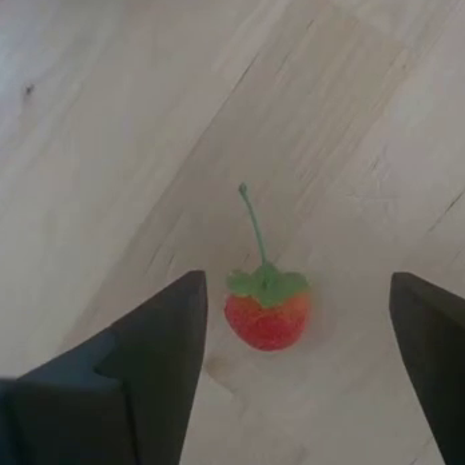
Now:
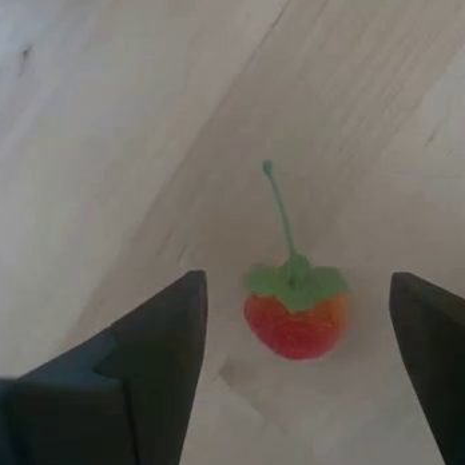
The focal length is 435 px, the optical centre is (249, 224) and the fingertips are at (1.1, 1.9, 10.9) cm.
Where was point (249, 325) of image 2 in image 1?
[228, 321]
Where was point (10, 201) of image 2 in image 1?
[12, 221]
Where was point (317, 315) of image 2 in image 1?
[285, 311]
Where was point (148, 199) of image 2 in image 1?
[139, 217]
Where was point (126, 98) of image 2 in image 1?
[119, 131]
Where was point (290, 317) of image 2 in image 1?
[263, 313]
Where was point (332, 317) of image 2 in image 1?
[298, 312]
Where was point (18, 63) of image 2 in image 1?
[21, 99]
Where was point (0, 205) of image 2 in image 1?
[3, 225]
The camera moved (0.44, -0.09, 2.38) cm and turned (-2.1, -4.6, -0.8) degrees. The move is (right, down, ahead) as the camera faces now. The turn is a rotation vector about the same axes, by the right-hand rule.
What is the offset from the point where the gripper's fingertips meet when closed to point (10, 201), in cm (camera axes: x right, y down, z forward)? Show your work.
Match in image 1: (12, 221)
Lens distortion: small
With the camera's turn undone = (12, 221) rotated by (2.1, 4.6, 0.8) degrees = (55, 203)
Parallax in x = 55 - 10 = 45 px
Pixels from centre = 55 - 249 = -194 px
Depth = (focal length * move right - pixels from centre * move ahead) / parallax = (435 * 0.44 - (-194) * 2.38) / 45 = (191.4 - (-461.72)) / 45 = 653.12 / 45 = 14.5 cm
Right of the camera = (x - centre x) * depth / focal length = (10 - 249) * 14.5 / 435 = -8.0 cm
Down from the camera = (y - centre y) * depth / focal length = (201 - 224) * 14.5 / 435 = -0.8 cm
From the fingertips = (right, down, depth) - fingertips = (-8.0, -0.8, 14.5) - (1.1, 1.9, 10.9) = (-9.1, -2.7, 3.6) cm
Between the fingers? no
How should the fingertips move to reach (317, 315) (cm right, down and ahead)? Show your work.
Match in image 1: (285, 311)
Lens distortion: small
With the camera's turn undone = (285, 311) rotated by (2.1, 4.6, 0.8) degrees = (319, 296)
Parallax in y = 296 - 315 = -19 px
Pixels from centre = 296 - 224 = 72 px
Depth = (focal length * move down - pixels from centre * move ahead) / parallax = (435 * (-0.09) - 72 * 2.38) / (-19) = (-39.15 - 171.36) / (-19) = -210.51 / (-19) = 11.1 cm
Right of the camera = (x - centre x) * depth / focal length = (317 - 249) * 11.1 / 435 = 1.7 cm
Down from the camera = (y - centre y) * depth / focal length = (315 - 224) * 11.1 / 435 = 2.3 cm
From the fingertips = (right, down, depth) - fingertips = (1.7, 2.3, 11.1) - (1.1, 1.9, 10.9) = (0.6, 0.4, 0.2) cm
Between the fingers? yes
